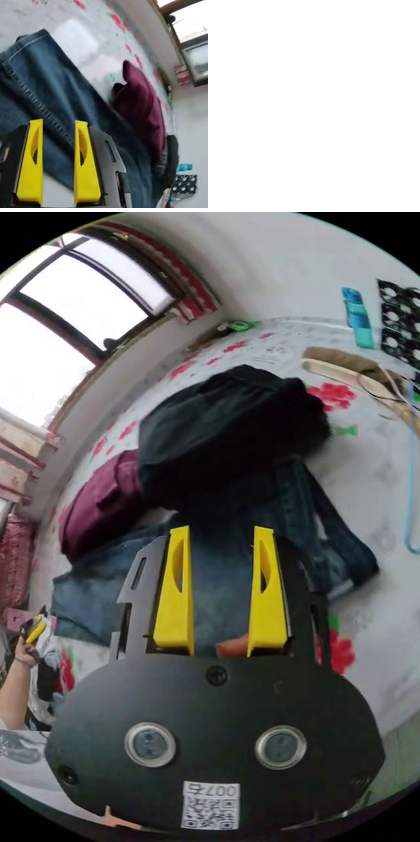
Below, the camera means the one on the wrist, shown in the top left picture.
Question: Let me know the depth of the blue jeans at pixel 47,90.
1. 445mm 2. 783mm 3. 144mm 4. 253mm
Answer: 4.

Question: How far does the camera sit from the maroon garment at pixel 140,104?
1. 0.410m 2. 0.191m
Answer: 1.

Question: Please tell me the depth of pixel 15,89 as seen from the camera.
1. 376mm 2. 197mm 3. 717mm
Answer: 2.

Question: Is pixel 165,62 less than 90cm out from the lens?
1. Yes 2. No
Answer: 2.

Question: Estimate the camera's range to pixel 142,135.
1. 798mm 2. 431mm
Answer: 2.

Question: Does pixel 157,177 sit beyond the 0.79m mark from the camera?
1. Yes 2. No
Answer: 2.

